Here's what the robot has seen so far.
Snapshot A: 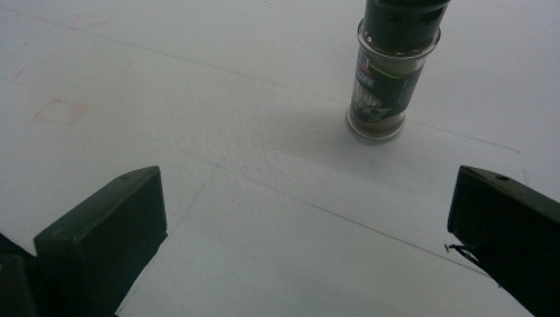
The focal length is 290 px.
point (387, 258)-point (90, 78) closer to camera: point (387, 258)
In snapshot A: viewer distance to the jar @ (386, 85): 16.4cm
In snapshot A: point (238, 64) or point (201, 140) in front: point (201, 140)
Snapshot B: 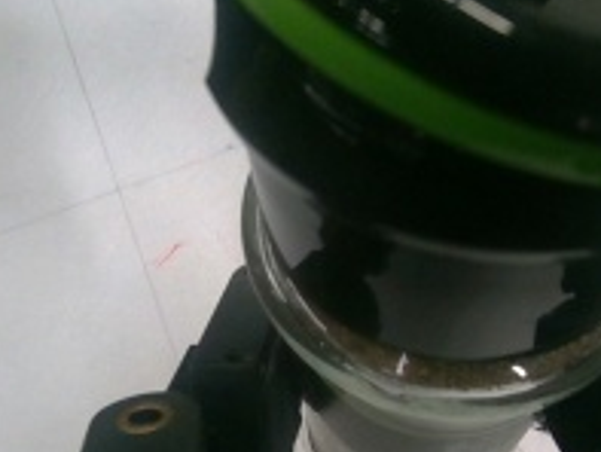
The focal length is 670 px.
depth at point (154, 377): 23.5cm
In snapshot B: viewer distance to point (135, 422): 6.7cm
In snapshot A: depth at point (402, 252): 16.9cm
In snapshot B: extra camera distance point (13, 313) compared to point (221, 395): 18.4cm
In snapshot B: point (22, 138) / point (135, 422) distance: 26.8cm
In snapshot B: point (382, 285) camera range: 5.5cm
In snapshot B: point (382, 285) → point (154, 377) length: 19.5cm
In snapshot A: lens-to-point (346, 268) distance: 16.7cm
